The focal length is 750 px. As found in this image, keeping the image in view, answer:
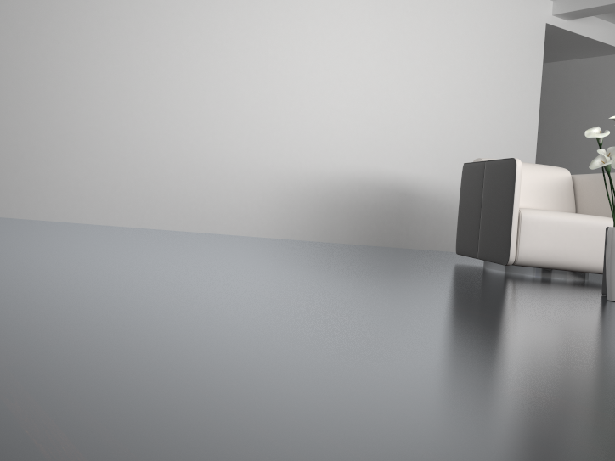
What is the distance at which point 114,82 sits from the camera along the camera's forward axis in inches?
189

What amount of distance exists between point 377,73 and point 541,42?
2050 millimetres

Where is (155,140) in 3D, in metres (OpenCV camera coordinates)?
(-1.01, -0.60, 4.98)

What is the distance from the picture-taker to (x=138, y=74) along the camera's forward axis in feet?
16.0

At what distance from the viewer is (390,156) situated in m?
6.07

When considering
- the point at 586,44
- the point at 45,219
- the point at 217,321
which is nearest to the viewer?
the point at 217,321

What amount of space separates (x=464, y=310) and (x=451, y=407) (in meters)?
1.23

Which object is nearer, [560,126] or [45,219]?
[45,219]

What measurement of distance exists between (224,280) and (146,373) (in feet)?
4.28

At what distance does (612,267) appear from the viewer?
3.18 m

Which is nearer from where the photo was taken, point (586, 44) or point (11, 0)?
point (11, 0)

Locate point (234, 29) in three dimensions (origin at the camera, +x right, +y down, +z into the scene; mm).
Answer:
(-527, -1428, 5208)

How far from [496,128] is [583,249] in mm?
2657

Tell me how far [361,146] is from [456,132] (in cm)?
105

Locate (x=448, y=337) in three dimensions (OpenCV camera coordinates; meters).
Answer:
(0.32, 0.24, 1.75)

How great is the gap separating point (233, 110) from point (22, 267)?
3219mm

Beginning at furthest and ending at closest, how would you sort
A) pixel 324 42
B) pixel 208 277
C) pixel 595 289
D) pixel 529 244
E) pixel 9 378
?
pixel 324 42
pixel 529 244
pixel 595 289
pixel 208 277
pixel 9 378

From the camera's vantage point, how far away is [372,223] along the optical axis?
602 cm

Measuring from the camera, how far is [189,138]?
201 inches

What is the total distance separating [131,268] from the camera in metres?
2.48

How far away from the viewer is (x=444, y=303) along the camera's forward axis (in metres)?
2.44

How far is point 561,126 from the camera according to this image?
27.8ft
